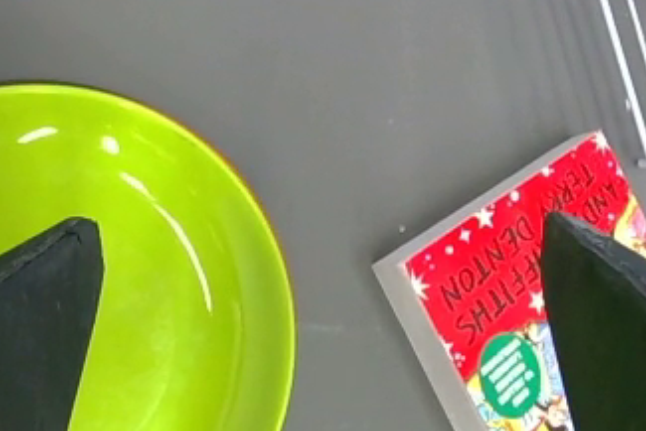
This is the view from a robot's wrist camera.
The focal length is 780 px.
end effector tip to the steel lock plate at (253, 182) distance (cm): no steel lock plate in view
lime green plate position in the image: (179, 332)
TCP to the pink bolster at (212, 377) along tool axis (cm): no pink bolster in this image
